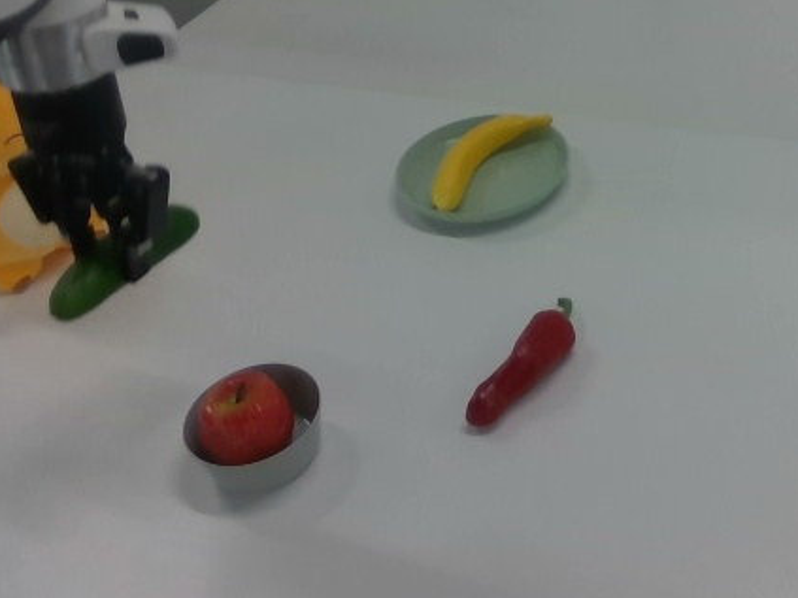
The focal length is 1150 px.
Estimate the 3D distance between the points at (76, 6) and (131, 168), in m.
0.13
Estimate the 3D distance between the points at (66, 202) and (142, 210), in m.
0.07
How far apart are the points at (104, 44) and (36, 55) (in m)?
0.05
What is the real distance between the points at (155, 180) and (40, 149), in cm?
8.5
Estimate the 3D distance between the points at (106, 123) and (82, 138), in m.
0.02
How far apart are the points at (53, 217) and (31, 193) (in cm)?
2.6
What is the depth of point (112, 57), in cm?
83.5
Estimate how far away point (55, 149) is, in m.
0.85
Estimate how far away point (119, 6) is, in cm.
87.0
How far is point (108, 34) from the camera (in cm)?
82.7
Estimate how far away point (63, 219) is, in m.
0.92
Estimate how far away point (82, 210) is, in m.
0.94
